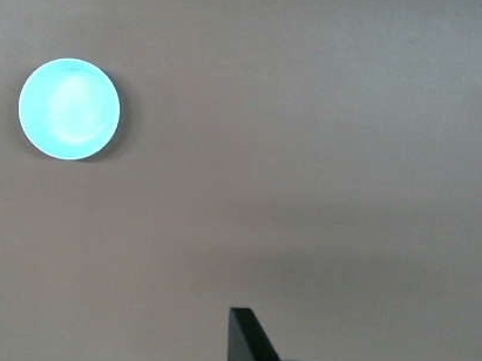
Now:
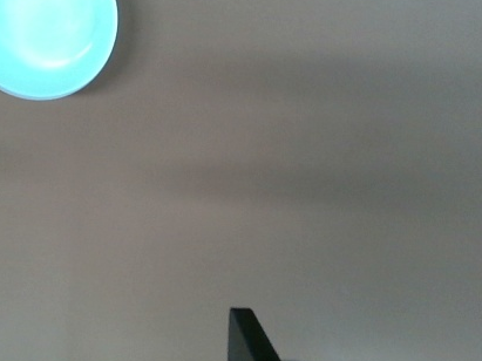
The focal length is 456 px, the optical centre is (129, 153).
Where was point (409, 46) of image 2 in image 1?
[302, 133]
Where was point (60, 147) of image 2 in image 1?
[76, 197]
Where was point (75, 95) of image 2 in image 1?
[89, 158]
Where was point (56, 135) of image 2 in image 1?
[74, 189]
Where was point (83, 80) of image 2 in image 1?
[95, 149]
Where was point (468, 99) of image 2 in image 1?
[345, 168]
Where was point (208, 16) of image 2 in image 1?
[175, 113]
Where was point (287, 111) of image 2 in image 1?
[229, 175]
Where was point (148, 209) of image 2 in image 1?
[136, 245]
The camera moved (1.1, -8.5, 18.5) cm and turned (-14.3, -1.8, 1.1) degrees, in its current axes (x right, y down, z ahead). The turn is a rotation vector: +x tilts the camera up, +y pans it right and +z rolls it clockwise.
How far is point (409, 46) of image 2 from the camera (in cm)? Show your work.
Same point in image 1: (302, 133)
Lens distortion: small
Corrected for the turn = (302, 133) rotated by (14.3, 1.8, -1.1) degrees = (325, 10)
Shift in x = 325 − 409 = -84 px
Pixels from centre = 325 − 129 = 196 px
Depth = (focal length × move right − pixels from centre × move ahead) / shift = (456 × 1.1 − 196 × 18.5) / (-84) = (501.6 − 3626) / (-84) = -3124.4 / (-84) = 37.2 cm
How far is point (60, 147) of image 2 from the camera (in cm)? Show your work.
Same point in image 1: (76, 197)
Lens distortion: small
Corrected for the turn = (76, 197) rotated by (14.3, 1.8, -1.1) degrees = (90, 83)
Shift in y = 83 − 147 = -64 px
Pixels from centre = 83 − 153 = -70 px
Depth = (focal length × move down − pixels from centre × move ahead) / shift = (456 × (-8.5) − (-70) × 18.5) / (-64) = (-3876 − (-1295)) / (-64) = -2581 / (-64) = 40.3 cm
